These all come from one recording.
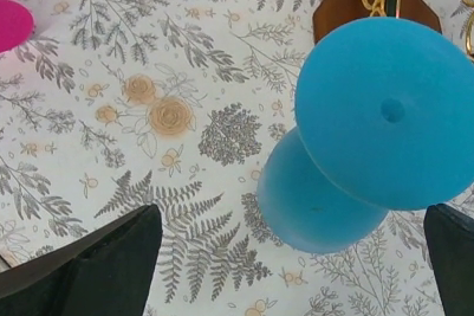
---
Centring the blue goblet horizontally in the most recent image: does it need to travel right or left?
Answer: Left
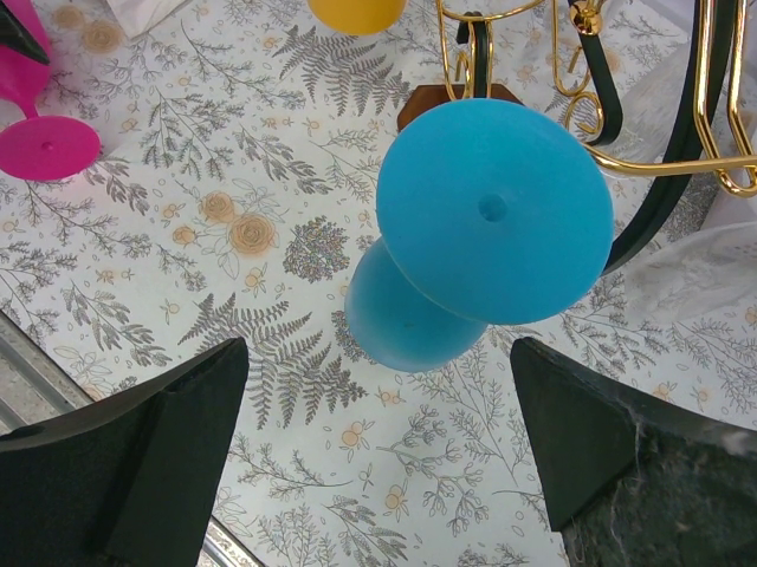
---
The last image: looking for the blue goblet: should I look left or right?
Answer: Right
